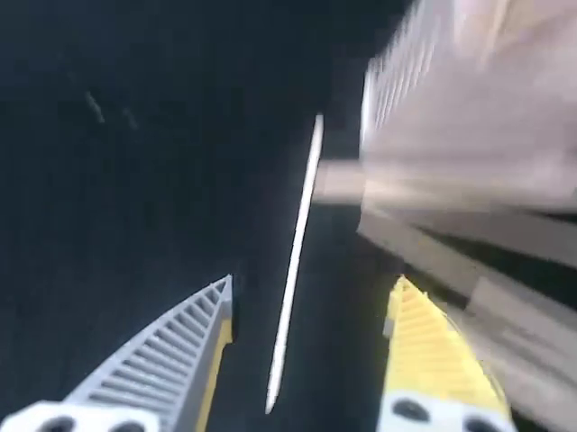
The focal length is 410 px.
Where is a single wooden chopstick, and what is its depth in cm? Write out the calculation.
Location: (294, 261)
Edges: (269, 413), (321, 114)
Span in pixels = √((321 − 269)² + (413 − 114)²) = 303 px
Real span ≈ 23.1 cm
Distance = focal length × real span / span in pixels = 410 × 23.1 / 303 = 31.3 cm
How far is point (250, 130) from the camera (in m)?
0.340
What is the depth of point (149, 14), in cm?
37.0
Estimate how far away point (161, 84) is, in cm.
35.3
